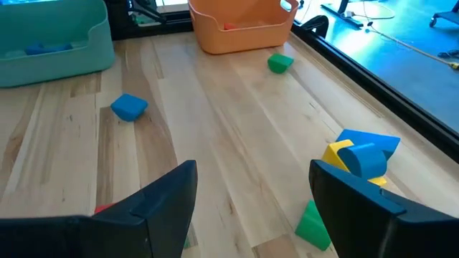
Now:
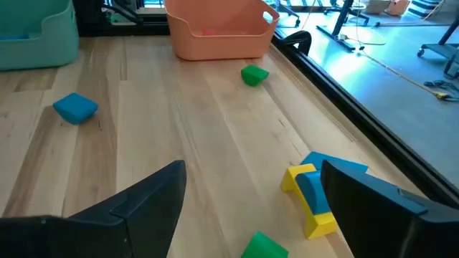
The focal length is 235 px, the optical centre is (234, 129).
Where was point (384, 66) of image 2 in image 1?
[395, 40]
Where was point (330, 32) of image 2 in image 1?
[336, 10]
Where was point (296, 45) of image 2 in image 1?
[314, 30]
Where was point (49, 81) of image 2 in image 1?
[96, 85]
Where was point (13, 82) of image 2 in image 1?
[67, 88]
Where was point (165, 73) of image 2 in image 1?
[196, 68]
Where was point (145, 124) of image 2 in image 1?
[190, 116]
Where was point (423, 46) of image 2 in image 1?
[435, 15]
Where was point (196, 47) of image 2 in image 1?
[223, 41]
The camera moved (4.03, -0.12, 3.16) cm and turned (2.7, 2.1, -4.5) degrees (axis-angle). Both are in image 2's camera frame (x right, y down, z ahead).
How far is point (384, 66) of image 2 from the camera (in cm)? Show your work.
Same point in image 1: (395, 40)
Lens distortion: small
Without the rotation = (395, 40) rotated by (-2.7, -2.1, 4.5) degrees = (386, 66)
Shift in x = 386 - 384 = 2 px, too small to triangulate
Estimated depth ~ 250.8 cm
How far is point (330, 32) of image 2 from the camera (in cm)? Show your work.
Same point in image 1: (336, 10)
Lens distortion: small
Without the rotation = (336, 10) rotated by (-2.7, -2.1, 4.5) degrees = (332, 33)
Shift in x = 332 - 330 = 2 px, too small to triangulate
Estimated depth ~ 302.2 cm
